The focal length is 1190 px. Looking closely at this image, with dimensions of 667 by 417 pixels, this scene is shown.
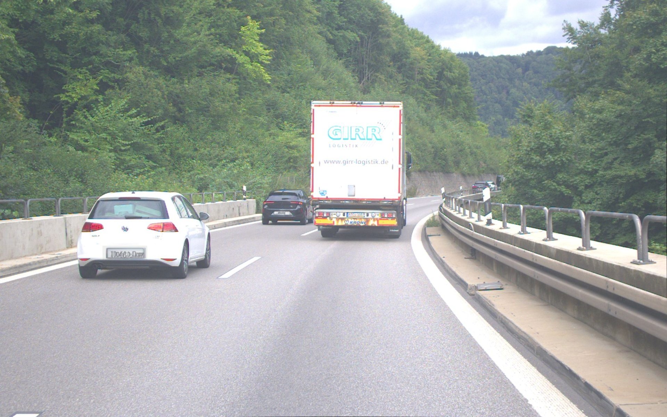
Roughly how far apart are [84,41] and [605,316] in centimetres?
5512

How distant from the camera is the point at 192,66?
72.3 m

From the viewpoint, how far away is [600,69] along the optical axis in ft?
260

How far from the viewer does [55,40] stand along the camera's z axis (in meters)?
63.9

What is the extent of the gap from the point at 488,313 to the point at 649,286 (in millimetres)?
5192

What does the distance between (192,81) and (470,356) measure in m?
68.1

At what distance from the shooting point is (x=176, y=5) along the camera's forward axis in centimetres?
6915

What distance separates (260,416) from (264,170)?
63.2m

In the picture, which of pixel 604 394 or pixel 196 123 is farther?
pixel 196 123

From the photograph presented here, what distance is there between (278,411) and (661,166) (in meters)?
43.3

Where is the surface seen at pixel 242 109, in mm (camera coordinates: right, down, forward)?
(-5542, -5833, 74178)

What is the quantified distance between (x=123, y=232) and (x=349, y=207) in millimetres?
15596

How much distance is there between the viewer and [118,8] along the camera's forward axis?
66187mm

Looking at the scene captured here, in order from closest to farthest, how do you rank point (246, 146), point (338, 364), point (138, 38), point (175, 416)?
point (175, 416) → point (338, 364) → point (138, 38) → point (246, 146)

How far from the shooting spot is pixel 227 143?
237ft

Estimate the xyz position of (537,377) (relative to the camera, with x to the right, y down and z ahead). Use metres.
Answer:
(1.68, 1.39, 9.66)

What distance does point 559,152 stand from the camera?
183 ft

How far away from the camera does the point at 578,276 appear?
11426 millimetres

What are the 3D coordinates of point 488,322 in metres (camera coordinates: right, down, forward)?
(1.79, 1.34, 13.54)

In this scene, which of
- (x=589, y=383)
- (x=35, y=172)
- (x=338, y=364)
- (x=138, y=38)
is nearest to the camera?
(x=589, y=383)

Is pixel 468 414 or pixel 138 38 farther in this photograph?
pixel 138 38

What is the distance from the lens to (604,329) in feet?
36.6

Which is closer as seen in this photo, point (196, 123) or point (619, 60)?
point (196, 123)
